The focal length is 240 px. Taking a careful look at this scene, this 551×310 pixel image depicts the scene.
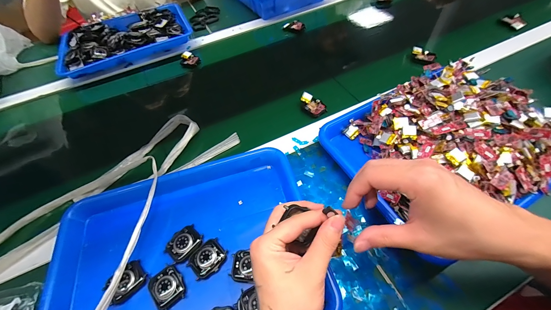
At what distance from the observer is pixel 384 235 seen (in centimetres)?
21.3

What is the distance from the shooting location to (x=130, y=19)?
0.700 metres

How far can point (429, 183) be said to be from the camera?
18.4cm

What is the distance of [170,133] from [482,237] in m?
0.468

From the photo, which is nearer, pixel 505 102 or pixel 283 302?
pixel 283 302

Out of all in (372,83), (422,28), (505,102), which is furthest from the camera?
(422,28)

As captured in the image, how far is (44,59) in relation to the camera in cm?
67.8

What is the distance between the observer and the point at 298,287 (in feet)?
0.631

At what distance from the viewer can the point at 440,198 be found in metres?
0.182

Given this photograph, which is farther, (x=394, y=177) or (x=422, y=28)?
(x=422, y=28)

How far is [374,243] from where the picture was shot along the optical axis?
21.4 centimetres

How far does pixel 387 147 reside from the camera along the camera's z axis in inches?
14.18

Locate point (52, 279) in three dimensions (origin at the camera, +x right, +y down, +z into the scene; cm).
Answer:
(-27.4, 15.4, 29.4)

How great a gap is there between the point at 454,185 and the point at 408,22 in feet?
4.194

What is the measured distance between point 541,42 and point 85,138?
4.057ft

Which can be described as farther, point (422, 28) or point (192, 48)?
point (422, 28)

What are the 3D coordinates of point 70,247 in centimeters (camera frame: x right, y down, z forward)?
(-27.9, 12.5, 32.5)

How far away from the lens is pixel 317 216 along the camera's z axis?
22.4 cm

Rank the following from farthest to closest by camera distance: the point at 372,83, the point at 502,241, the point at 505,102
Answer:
the point at 372,83
the point at 505,102
the point at 502,241

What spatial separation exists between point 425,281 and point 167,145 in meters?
0.464

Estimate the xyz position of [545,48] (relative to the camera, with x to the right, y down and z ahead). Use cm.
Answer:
(60.9, -24.0, 53.9)

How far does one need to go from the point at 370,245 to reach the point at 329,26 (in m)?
1.173

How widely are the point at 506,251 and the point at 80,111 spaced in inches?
38.26
